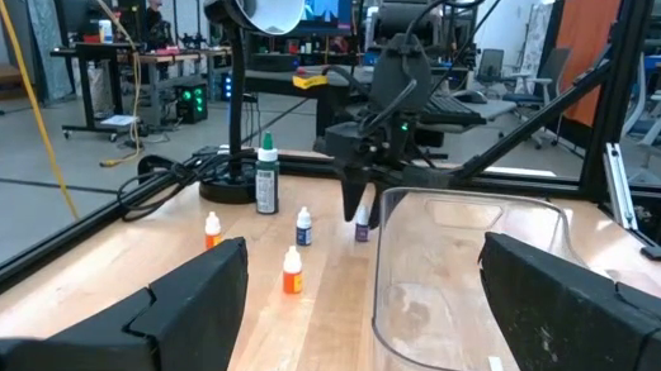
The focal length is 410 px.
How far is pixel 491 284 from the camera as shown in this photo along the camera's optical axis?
10.1cm

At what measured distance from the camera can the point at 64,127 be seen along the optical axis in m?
4.223

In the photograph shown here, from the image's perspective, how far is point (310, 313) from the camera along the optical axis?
39.9cm

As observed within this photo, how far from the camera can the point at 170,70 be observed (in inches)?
185.49

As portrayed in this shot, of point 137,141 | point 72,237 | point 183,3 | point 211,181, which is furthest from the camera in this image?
point 183,3

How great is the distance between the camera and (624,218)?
0.619 meters

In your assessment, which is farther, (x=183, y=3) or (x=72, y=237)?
(x=183, y=3)

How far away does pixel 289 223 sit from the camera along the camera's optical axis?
58.7 cm

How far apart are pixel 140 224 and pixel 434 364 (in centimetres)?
41.5

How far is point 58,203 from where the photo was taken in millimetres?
2729

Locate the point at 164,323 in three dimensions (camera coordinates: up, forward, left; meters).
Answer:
(-0.021, 0.063, 0.026)

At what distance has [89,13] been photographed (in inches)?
162.31

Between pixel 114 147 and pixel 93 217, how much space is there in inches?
154.21

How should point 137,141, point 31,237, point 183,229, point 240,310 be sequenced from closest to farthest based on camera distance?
point 240,310 < point 183,229 < point 31,237 < point 137,141

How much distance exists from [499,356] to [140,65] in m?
4.583

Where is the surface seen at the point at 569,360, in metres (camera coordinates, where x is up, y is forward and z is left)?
(-0.031, 0.075, -0.043)

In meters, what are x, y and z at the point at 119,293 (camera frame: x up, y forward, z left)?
(-0.108, 0.408, 0.211)

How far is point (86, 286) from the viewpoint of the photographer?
414 mm

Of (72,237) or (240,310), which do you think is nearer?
(240,310)

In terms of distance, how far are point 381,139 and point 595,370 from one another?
1.346 ft

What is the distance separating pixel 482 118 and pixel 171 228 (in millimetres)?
775

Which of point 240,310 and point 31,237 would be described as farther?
point 31,237

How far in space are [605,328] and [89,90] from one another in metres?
4.860
